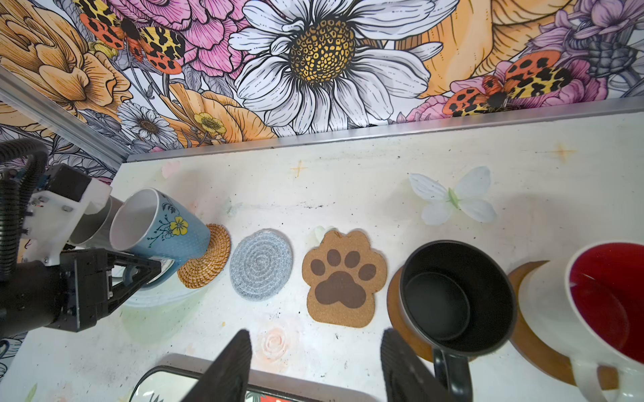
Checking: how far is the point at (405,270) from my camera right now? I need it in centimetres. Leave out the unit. 20.5
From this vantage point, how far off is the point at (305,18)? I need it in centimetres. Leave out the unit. 29.3
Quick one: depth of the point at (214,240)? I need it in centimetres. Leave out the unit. 40.4
